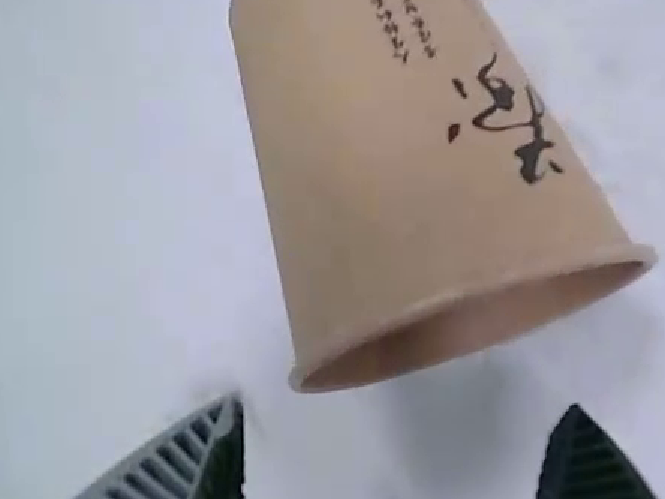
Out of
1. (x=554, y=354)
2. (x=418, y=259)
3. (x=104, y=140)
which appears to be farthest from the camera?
(x=104, y=140)

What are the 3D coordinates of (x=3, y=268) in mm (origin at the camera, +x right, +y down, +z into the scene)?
(-196, 11, 391)

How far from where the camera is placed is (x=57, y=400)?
36.9 cm

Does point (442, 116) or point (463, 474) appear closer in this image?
point (442, 116)

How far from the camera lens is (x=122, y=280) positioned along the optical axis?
0.302 meters

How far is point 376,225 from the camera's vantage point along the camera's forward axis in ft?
0.373

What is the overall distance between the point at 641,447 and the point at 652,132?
0.070 metres

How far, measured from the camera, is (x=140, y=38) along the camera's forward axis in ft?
0.871

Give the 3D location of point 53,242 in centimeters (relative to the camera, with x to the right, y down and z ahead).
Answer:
(-14.4, -0.4, 34.2)

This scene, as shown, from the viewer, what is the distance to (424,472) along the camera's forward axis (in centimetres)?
20.1

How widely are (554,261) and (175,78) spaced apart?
0.187 meters

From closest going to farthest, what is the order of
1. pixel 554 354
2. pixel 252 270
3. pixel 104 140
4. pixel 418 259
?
pixel 418 259 → pixel 554 354 → pixel 252 270 → pixel 104 140

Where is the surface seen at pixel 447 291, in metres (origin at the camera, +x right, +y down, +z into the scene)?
(0.017, 0.006, 0.104)

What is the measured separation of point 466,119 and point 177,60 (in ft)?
0.534

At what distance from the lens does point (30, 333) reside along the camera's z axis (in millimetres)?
379

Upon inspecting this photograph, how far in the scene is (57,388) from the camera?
1.204ft

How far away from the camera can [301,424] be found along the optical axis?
235 mm

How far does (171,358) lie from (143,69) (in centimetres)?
11.9

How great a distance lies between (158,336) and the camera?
0.289 meters

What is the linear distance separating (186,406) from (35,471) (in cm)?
19.3

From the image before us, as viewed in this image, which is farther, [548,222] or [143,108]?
[143,108]

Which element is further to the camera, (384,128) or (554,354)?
(554,354)

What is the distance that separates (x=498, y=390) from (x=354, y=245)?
0.086 meters
